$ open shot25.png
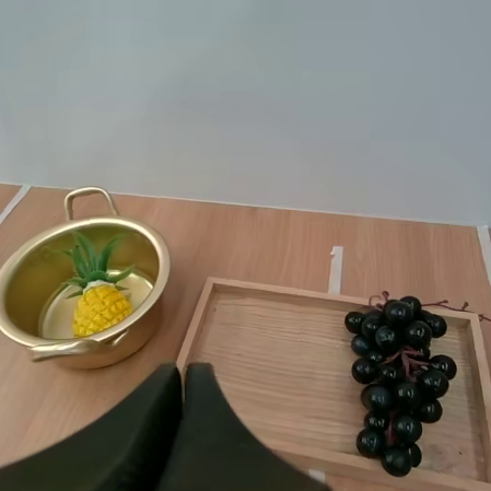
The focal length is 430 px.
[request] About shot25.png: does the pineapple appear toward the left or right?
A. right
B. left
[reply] B. left
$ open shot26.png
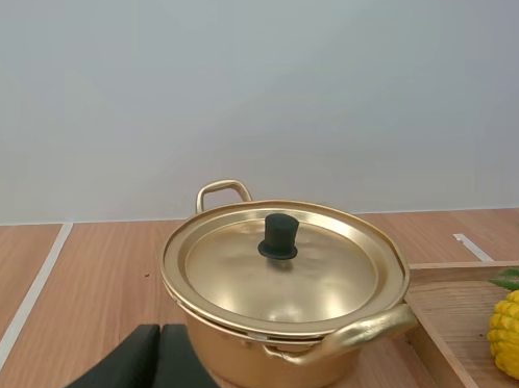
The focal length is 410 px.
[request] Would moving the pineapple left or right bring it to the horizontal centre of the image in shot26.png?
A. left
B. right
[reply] A. left
